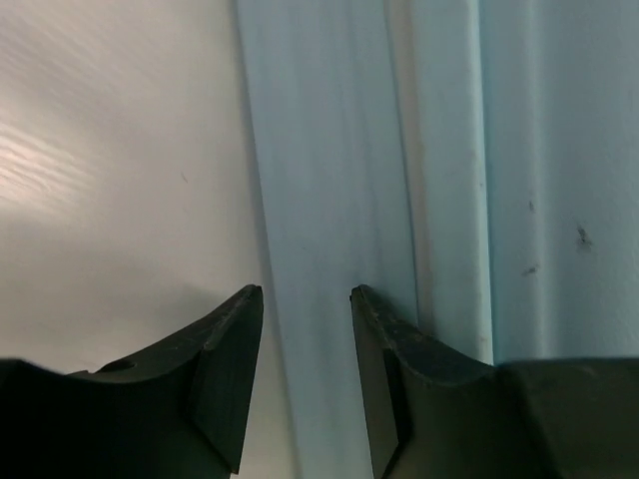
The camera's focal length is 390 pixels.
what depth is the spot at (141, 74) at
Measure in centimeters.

16.4 centimetres.

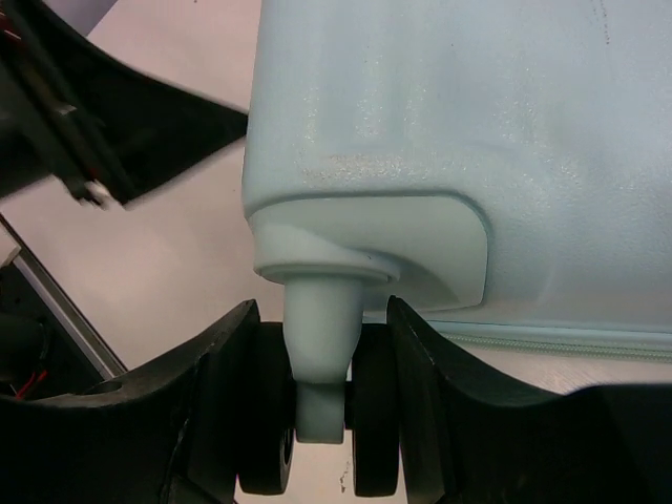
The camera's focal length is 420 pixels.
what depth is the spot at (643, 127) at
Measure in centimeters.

10.6 centimetres.

